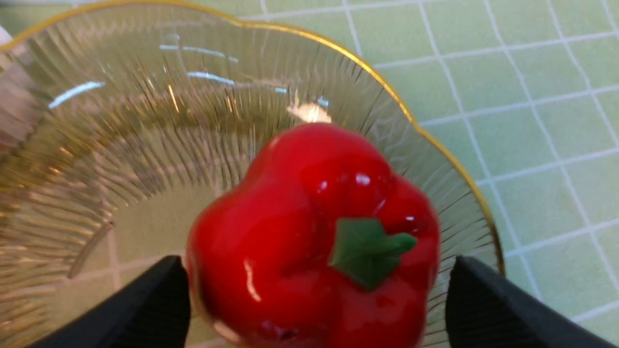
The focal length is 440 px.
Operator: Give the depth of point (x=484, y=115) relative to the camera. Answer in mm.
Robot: 272 millimeters
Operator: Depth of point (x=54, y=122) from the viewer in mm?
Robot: 188 millimeters
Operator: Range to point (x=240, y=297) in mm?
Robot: 99 millimeters
